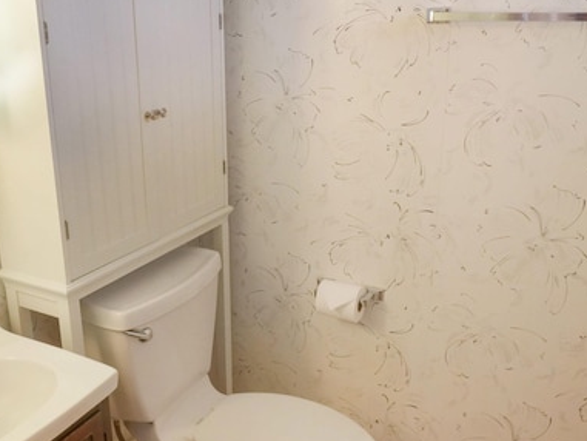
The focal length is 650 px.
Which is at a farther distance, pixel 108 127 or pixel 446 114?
pixel 446 114

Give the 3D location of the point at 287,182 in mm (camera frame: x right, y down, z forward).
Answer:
(-21, -113, 1976)

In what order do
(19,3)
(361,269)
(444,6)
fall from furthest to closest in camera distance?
(361,269)
(444,6)
(19,3)

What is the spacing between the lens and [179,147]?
5.59 ft

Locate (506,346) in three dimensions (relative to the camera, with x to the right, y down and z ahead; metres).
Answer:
(0.57, 0.34, 1.84)

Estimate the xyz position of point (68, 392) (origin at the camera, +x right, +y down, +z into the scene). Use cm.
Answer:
(-43, 33, 121)

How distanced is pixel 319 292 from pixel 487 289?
46 cm

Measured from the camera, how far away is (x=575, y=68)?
1593mm

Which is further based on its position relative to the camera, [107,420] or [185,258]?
[185,258]

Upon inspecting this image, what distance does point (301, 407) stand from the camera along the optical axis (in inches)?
70.3

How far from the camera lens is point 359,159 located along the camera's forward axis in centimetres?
186

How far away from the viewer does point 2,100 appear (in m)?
1.32

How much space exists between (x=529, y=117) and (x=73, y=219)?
3.65ft

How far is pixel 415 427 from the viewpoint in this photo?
80.1 inches

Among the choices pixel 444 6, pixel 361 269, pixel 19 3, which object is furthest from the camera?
pixel 361 269

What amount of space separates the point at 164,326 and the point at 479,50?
1.04 meters

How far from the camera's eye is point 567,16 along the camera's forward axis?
1530 millimetres

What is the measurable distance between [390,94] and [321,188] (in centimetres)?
34

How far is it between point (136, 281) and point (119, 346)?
197mm

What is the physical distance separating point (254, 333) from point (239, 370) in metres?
0.17

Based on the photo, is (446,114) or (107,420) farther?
(446,114)

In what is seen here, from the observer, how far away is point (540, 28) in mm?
1594

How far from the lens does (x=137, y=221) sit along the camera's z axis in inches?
62.2
